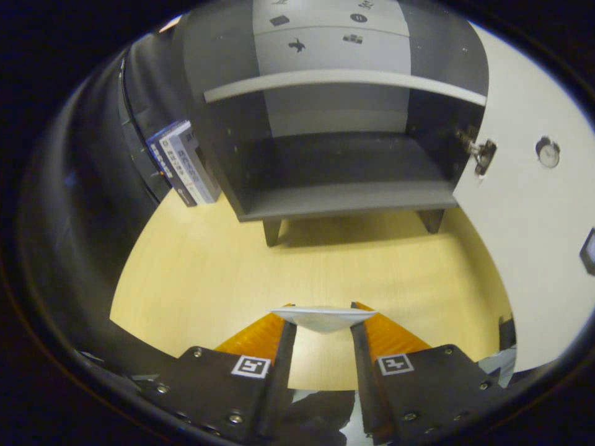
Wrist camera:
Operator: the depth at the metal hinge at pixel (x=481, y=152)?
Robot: Approximately 16.0 cm.
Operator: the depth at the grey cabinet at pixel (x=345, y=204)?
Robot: Approximately 26.4 cm.
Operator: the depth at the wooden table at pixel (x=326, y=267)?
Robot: Approximately 33.3 cm.
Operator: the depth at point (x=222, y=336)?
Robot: Approximately 27.7 cm.
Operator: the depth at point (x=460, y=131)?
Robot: Approximately 20.5 cm.
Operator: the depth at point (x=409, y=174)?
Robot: Approximately 29.7 cm.
